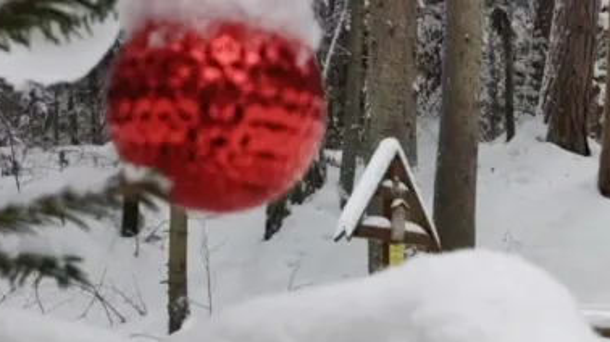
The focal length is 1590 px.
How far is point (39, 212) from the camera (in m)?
0.49
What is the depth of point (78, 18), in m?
0.53
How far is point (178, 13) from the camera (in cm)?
58.2
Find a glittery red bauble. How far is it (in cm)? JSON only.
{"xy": [217, 112], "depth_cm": 58.8}
